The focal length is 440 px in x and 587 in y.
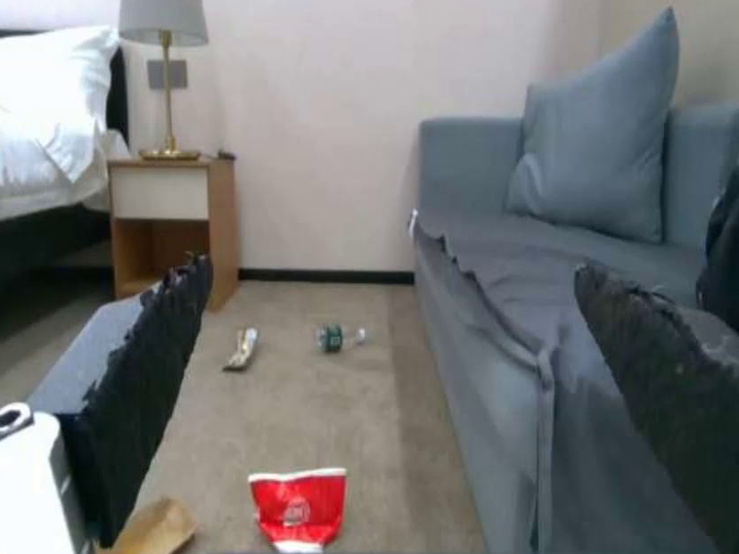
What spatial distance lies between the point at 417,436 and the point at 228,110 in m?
1.465

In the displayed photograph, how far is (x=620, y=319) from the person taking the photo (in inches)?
3.94

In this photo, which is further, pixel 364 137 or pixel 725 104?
pixel 364 137

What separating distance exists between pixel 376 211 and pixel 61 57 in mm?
1378

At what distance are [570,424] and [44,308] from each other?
189.3cm

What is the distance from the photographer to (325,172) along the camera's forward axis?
1999mm

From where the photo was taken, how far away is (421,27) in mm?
1898

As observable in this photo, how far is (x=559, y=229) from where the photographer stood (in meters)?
1.323

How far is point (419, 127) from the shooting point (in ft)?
6.228

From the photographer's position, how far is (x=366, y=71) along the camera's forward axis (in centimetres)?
193.0

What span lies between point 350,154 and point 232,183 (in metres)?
0.539

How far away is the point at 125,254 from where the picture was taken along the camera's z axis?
1688 mm

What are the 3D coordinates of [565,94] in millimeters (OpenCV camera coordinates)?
(693, -485, 1551)

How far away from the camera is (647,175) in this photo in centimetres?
125.8

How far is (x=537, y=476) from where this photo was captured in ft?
1.718

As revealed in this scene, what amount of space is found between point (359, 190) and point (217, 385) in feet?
3.415

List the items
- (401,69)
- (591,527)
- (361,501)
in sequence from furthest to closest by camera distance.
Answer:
(401,69)
(361,501)
(591,527)

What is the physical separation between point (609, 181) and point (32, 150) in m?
1.744

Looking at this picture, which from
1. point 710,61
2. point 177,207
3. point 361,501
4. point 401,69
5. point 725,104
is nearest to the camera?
point 361,501

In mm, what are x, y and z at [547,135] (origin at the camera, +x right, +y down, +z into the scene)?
(653, -390, 1608)

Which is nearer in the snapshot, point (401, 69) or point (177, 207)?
point (177, 207)

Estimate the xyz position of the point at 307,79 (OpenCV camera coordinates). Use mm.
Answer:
(-278, -667, 1934)

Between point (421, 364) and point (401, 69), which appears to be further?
point (401, 69)
